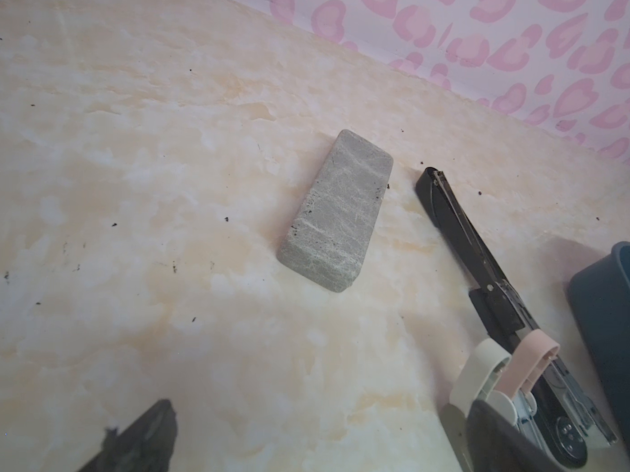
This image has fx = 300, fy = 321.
Which vertical edge of the frame is the closest one to the dark blue tray located at 622,296, right or left? right
Which side of the dark blue tray located at 622,296 do I nudge, left or right, so it ends up closer to the middle of the image? right
